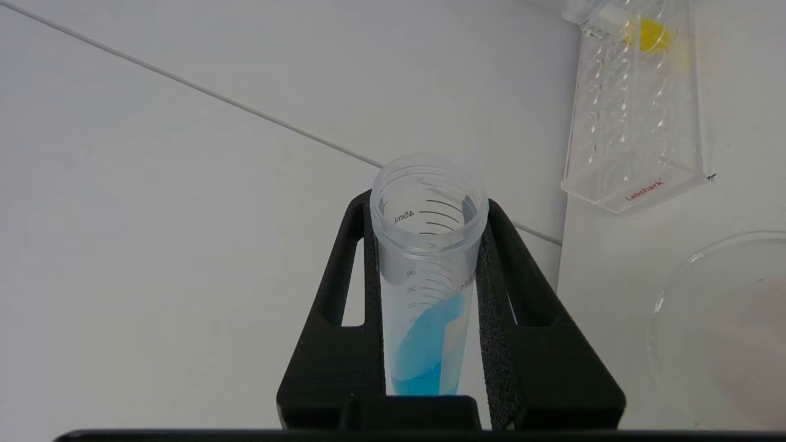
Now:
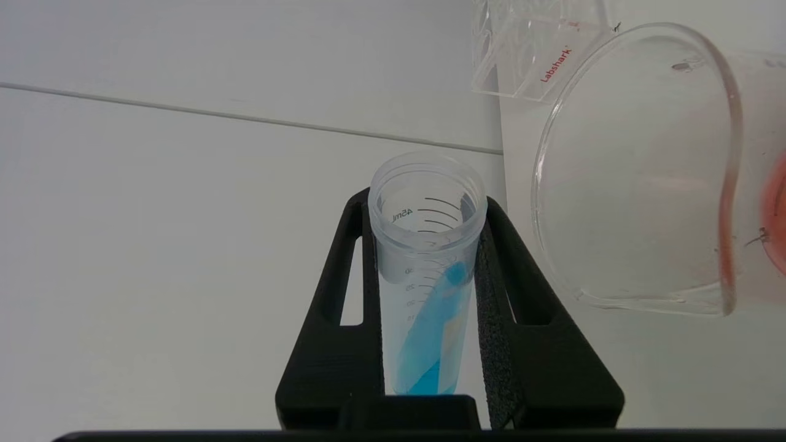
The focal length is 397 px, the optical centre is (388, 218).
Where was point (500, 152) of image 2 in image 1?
[558, 243]
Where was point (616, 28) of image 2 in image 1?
[710, 177]
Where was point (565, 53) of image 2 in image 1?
[656, 183]
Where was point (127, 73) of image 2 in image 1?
[253, 84]
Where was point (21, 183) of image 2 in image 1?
[142, 157]
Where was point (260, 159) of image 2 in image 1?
[348, 192]
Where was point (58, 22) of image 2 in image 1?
[209, 26]
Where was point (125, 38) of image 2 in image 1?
[259, 53]
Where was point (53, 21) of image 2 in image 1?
[205, 24]
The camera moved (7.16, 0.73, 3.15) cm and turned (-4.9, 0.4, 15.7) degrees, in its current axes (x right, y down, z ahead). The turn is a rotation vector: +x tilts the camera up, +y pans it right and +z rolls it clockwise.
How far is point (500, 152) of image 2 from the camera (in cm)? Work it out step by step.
Match in image 1: (558, 243)
Lens distortion: small
Without the rotation = (558, 243) rotated by (4.9, -0.4, -15.7) degrees = (551, 163)
Shift in x = 551 − 500 = 51 px
Pixels from centre = 551 − 388 = 163 px
Depth = (focal length × move right − pixels from centre × move ahead) / shift = (397 × 7.16 − 163 × 3.15) / 51 = (2842.52 − 513.45) / 51 = 2329.07 / 51 = 45.7 cm
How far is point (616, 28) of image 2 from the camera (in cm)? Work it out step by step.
Match in image 1: (710, 177)
Lens distortion: small
Without the rotation = (710, 177) rotated by (4.9, -0.4, -15.7) degrees = (684, 56)
Shift in x = 684 − 616 = 68 px
Pixels from centre = 684 − 388 = 296 px
Depth = (focal length × move right − pixels from centre × move ahead) / shift = (397 × 7.16 − 296 × 3.15) / 68 = (2842.52 − 932.4) / 68 = 1910.12 / 68 = 28.1 cm
